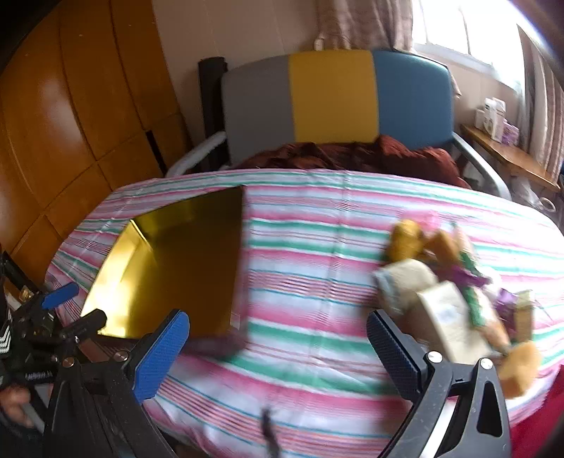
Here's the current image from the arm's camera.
Depth to the table at (310,254), please.
~12.1 inches

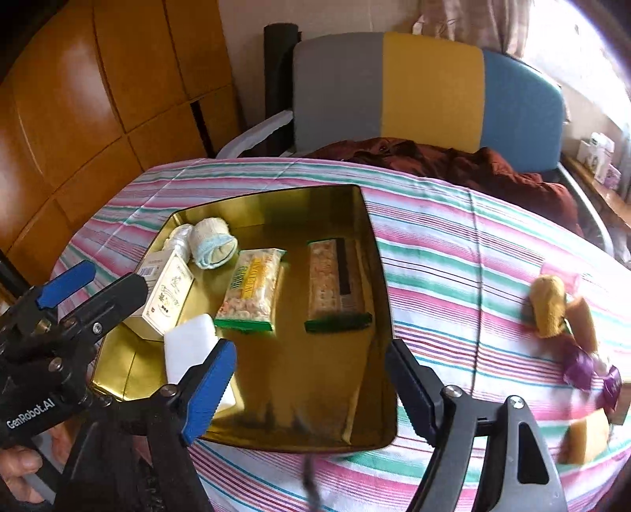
Depth to the rolled sock at (213,244), please.
~10.8 inches

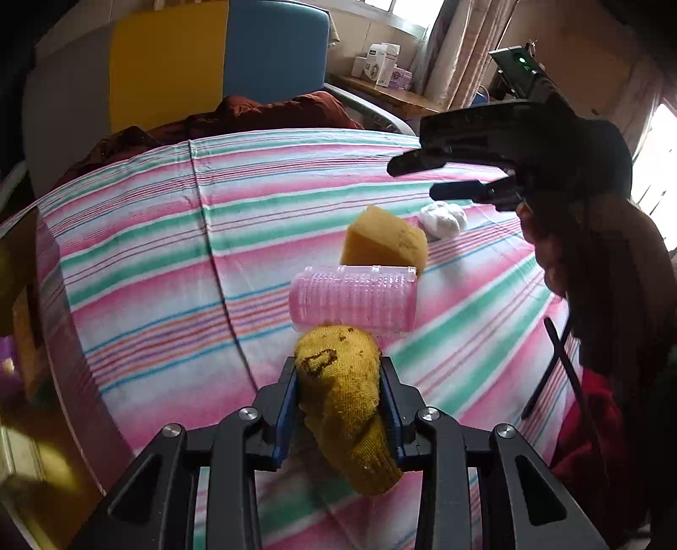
Depth to the white plastic wad at (444,218), please.
~9.2 inches

